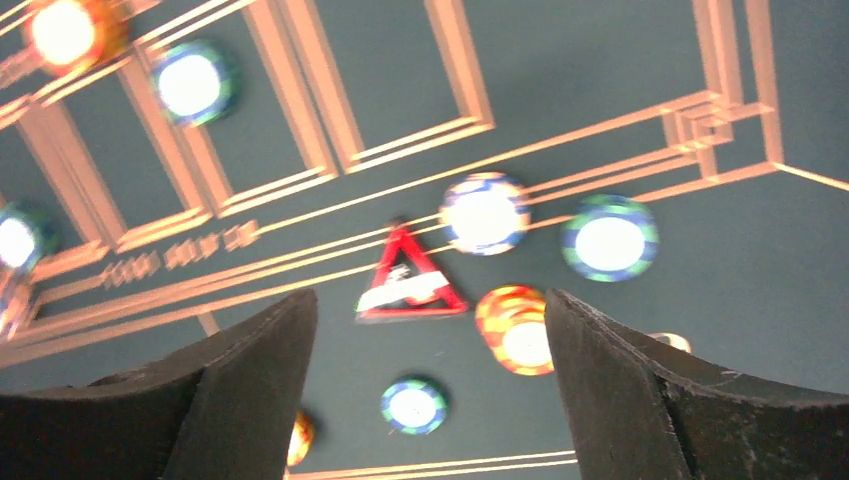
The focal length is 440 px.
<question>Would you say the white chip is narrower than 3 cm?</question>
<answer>No.</answer>
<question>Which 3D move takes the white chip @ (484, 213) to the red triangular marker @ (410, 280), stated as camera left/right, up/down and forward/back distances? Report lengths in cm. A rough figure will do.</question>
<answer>Left: 4 cm / down: 4 cm / forward: 3 cm.</answer>
